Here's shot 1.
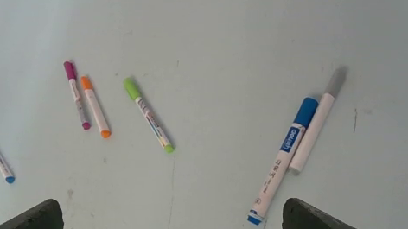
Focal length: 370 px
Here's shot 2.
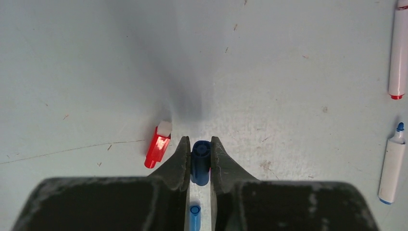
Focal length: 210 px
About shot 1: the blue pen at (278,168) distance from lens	15.0 inches.
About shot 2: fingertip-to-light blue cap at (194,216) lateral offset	Left by 0.3 inches.
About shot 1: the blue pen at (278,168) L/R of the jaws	Right.
